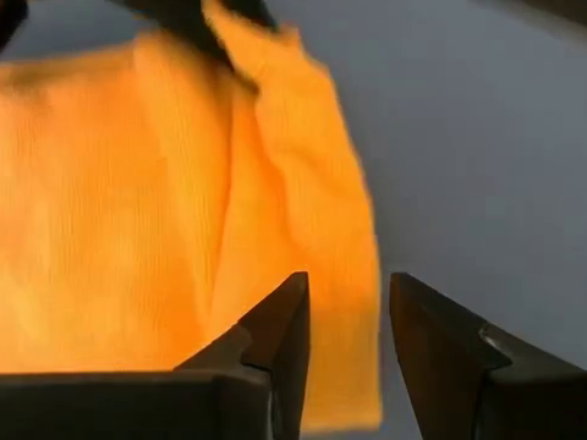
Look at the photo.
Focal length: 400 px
How far is the spot at (307, 131) to the spot at (471, 215)?
[A] 0.072 metres [B] 0.157 metres
A
Which is the closer of the two, the spot at (417, 285) or the spot at (192, 142)?
[A] the spot at (417, 285) [B] the spot at (192, 142)
A
How far does the camera sit from the spot at (9, 76)?
[A] 0.157 metres [B] 0.272 metres [C] 0.090 metres [D] 0.052 metres
A
the depth at the spot at (51, 187)?
[A] 0.148 metres [B] 0.288 metres
A
If I'm looking through this camera, how far away is the spot at (537, 235)?
[A] 0.239 metres [B] 0.394 metres [C] 0.145 metres [D] 0.648 metres
C
What distance is the spot at (307, 131) from the camera at?
[A] 0.134 metres [B] 0.250 metres
A
Checking: how far is the spot at (471, 215) from my camera right now?
[A] 0.102 metres [B] 0.150 metres
B
